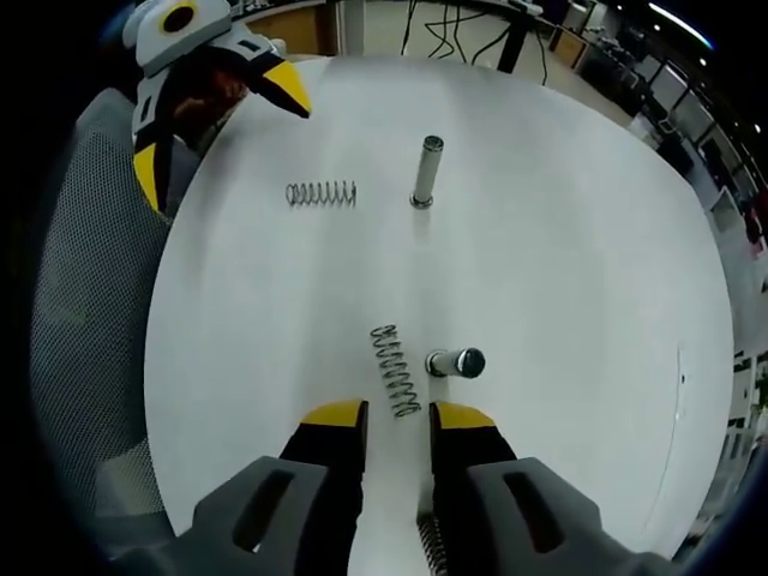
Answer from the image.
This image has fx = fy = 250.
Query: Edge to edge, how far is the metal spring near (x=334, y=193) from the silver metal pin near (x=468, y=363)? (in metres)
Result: 0.115
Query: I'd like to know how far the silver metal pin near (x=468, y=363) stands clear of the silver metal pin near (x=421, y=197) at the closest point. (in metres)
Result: 0.100
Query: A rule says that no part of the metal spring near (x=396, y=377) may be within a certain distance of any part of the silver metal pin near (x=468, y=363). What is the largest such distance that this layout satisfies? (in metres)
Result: 0.010
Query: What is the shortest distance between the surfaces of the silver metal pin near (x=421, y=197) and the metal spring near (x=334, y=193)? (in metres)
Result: 0.040
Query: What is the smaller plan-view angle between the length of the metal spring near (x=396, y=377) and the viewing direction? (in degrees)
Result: 17
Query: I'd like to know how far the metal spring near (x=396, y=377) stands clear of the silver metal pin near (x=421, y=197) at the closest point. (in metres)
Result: 0.086
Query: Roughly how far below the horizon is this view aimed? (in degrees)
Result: 72
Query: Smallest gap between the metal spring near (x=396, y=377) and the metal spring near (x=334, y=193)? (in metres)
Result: 0.090
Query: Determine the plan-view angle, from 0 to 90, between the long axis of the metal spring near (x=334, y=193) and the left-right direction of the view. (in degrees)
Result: 4
